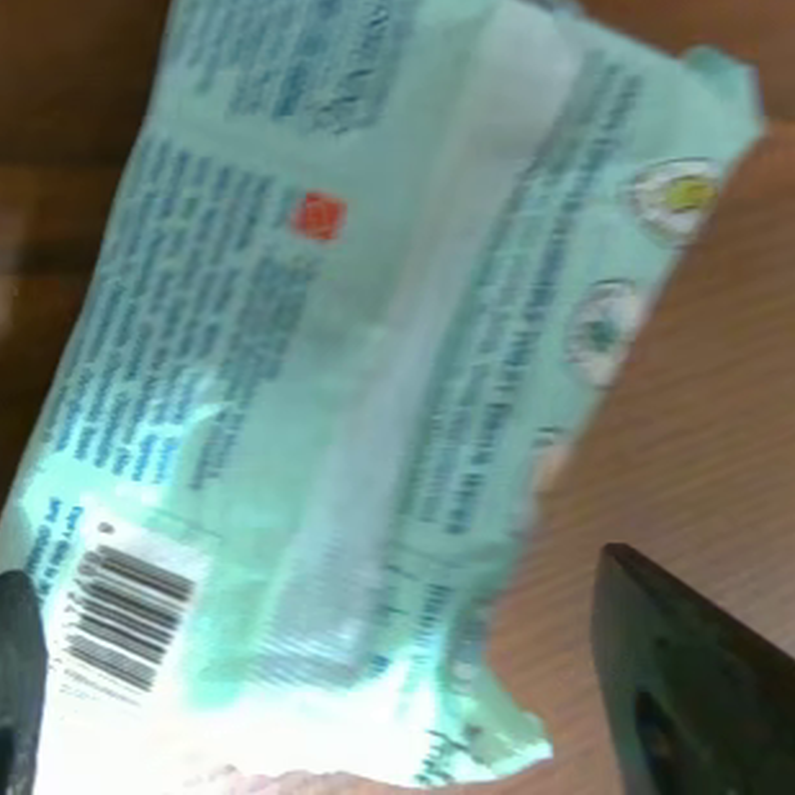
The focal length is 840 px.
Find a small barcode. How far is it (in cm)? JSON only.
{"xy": [132, 598], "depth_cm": 10.2}
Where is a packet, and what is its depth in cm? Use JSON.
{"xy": [428, 163], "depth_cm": 9.4}
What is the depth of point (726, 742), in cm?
6.7
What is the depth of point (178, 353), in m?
0.098
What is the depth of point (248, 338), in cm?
9.8
